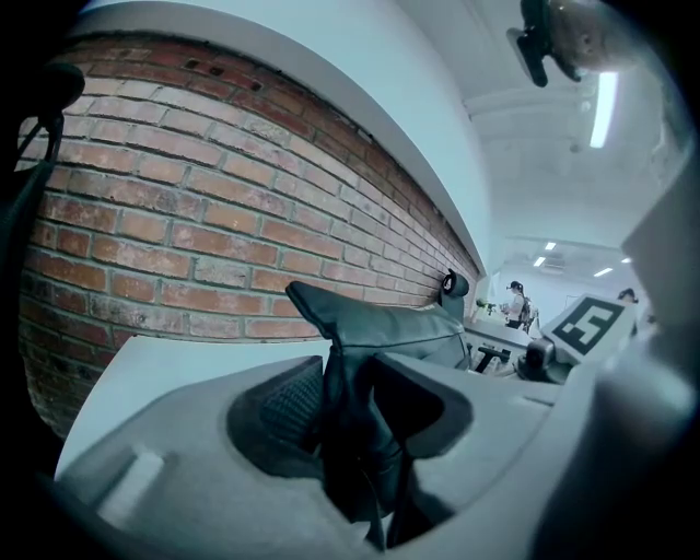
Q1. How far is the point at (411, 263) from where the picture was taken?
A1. 0.76 m

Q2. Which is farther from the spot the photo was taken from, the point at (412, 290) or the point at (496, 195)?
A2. the point at (496, 195)

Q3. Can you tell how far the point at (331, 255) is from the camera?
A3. 0.47 m

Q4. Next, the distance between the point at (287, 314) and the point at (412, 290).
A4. 0.63 m

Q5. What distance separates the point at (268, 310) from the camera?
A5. 0.37 m

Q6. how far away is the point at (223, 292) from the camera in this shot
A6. 0.30 m

